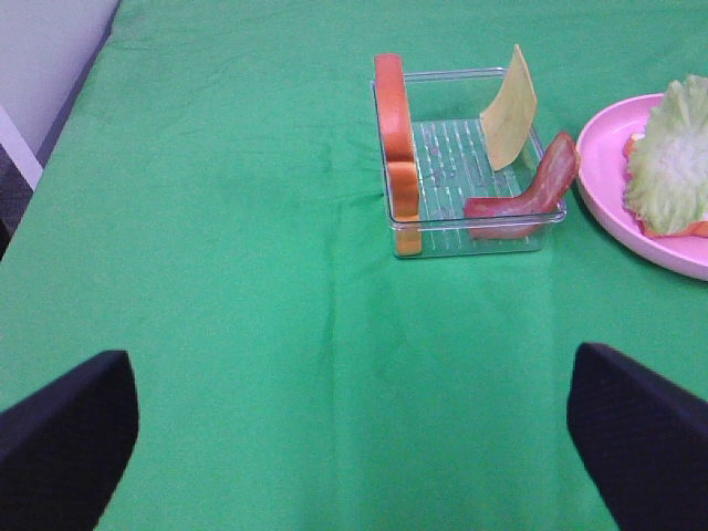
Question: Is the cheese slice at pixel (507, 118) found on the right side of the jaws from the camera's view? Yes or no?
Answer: yes

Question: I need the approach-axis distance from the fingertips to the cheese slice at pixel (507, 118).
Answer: approximately 39.8 cm

